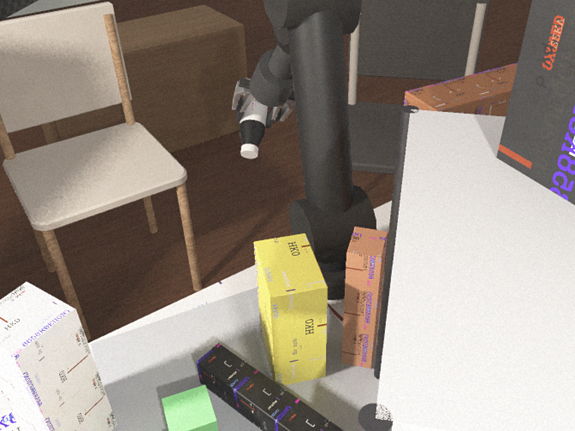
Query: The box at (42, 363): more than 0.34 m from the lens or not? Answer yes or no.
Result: yes
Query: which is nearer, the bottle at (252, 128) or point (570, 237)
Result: Point (570, 237) is closer.
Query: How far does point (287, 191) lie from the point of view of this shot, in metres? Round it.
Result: I'd estimate 2.37 m.
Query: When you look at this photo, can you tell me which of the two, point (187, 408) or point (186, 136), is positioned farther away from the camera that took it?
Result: Point (186, 136) is further away.
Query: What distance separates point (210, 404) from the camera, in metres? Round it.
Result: Depth: 0.62 m.
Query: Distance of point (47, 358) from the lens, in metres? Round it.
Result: Somewhere near 0.54 m.
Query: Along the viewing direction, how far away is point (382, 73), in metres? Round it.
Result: Looks like 1.91 m.
